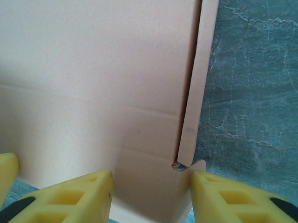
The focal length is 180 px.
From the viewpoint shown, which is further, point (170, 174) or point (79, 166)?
point (79, 166)

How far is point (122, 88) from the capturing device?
0.295 ft

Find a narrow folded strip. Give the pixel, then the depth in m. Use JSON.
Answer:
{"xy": [197, 84], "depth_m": 0.081}

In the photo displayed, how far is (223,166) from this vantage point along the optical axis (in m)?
0.12

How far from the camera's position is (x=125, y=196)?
0.311ft

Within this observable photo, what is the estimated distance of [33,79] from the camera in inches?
4.29

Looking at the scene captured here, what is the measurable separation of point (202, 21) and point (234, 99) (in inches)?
2.17

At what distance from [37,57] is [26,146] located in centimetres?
5.8

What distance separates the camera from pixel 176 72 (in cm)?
8.2

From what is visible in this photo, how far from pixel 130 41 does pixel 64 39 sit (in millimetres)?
39

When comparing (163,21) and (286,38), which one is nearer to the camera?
(163,21)

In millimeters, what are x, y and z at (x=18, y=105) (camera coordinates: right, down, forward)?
(-86, -3, 117)

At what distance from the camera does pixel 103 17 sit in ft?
0.29

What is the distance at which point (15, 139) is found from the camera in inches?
4.81

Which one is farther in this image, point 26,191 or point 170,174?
point 26,191

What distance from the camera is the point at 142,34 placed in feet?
0.28

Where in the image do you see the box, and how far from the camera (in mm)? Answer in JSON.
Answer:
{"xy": [93, 69], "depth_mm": 94}

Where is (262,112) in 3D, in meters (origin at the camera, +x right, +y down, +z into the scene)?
(0.066, 0.002, 0.107)

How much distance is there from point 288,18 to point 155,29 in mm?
79
